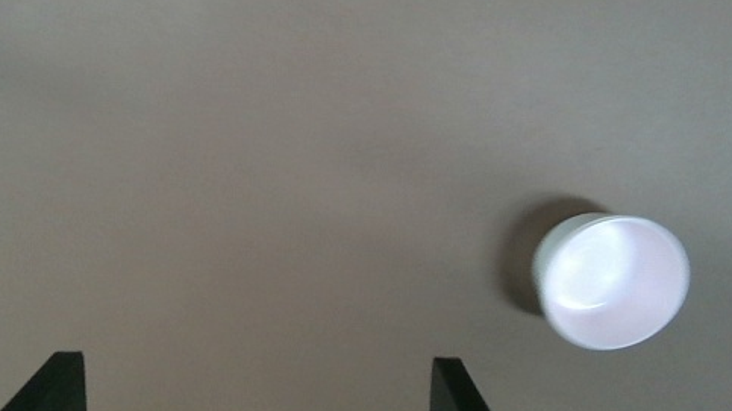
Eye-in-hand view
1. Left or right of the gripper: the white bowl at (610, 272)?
right
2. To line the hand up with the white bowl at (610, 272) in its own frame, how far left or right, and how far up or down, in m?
right 0.284m / down 0.058m
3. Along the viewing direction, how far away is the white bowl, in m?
0.510m
